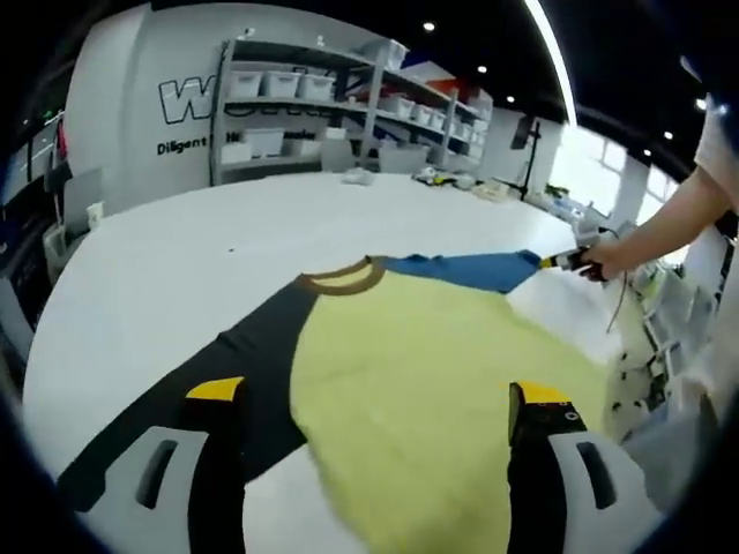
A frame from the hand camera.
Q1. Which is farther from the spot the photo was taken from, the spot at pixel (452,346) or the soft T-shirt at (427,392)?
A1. The spot at pixel (452,346).

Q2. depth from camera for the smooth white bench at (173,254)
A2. 33.9 cm.

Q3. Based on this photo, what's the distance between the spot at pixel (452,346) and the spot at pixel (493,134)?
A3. 624.0 cm.

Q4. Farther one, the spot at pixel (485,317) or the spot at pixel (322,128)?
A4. The spot at pixel (322,128).

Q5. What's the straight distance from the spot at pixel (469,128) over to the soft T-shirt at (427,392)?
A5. 456.0 cm.

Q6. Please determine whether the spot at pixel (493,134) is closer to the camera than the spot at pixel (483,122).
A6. No.

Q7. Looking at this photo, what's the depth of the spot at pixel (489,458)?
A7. 15.1 cm.

